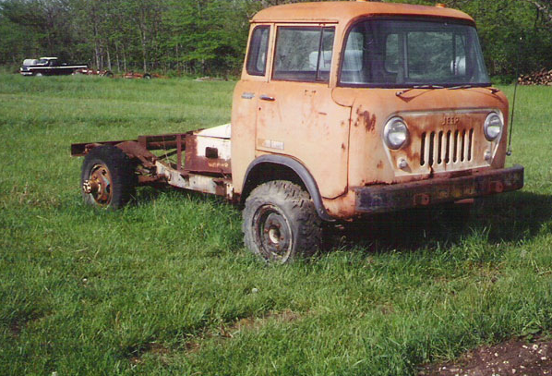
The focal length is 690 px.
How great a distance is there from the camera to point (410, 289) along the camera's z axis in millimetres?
5225

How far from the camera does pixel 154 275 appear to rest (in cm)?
558

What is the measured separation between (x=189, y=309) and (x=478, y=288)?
7.01ft

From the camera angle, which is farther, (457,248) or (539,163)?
(539,163)

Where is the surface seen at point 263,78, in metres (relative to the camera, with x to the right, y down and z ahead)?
(-0.11, -0.98, 6.12)

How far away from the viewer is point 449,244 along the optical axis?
629 centimetres

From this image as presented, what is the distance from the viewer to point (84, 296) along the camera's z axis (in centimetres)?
511

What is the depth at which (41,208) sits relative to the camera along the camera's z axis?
7741 millimetres

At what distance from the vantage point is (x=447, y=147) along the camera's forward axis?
18.7 feet

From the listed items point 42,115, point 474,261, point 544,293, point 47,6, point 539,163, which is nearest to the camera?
point 544,293

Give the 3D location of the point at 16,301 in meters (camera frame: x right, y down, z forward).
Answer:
(-1.82, 0.79, 4.93)

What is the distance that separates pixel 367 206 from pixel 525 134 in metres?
10.8

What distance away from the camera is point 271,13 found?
20.3ft

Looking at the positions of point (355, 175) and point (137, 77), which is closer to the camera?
point (355, 175)

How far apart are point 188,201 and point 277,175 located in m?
1.85

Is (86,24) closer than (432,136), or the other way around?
(432,136)

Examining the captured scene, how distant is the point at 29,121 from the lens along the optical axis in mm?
16300

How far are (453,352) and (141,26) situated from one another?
166 ft

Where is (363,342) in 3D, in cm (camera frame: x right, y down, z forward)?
(54, 95, 426)

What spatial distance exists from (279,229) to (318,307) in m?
1.21

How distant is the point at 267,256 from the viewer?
600cm

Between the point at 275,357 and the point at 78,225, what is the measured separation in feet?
11.4

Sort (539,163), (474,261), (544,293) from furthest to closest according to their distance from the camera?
(539,163) → (474,261) → (544,293)
